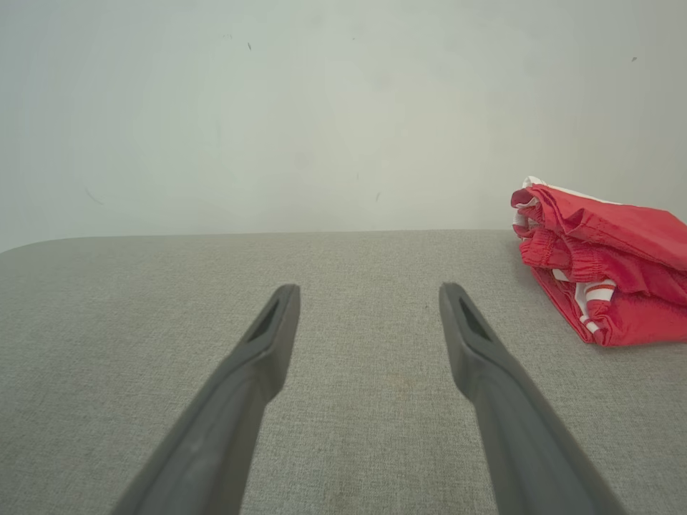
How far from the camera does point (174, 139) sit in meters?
0.605

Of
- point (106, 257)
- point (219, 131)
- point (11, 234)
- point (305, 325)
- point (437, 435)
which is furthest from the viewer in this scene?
point (11, 234)

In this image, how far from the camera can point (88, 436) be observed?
19.8 centimetres

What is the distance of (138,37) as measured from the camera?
0.546 metres

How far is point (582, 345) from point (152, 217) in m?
0.702

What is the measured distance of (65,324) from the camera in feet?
0.906

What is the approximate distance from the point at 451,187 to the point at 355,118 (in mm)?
182

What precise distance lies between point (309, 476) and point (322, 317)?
0.390ft

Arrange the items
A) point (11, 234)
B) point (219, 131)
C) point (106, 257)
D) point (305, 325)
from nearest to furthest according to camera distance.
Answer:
1. point (305, 325)
2. point (106, 257)
3. point (219, 131)
4. point (11, 234)

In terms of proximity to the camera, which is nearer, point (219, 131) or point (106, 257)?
point (106, 257)

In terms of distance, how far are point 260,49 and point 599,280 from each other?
52.0 cm

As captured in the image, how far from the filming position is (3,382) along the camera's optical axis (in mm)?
233

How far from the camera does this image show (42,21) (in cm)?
57.0

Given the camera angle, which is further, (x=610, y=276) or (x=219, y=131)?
(x=219, y=131)

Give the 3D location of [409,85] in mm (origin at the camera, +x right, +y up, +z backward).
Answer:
(94, 245, -490)

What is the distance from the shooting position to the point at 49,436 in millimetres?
201

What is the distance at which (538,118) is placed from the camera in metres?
0.468

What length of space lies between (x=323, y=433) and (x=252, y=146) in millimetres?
495

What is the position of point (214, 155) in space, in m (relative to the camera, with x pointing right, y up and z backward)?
(-0.212, 0.168, -0.602)

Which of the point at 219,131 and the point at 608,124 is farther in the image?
the point at 219,131

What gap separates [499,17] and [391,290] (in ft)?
1.309

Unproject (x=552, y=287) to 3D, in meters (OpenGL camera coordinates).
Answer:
(0.172, -0.025, -0.273)

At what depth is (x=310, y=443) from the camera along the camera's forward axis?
18.5 cm
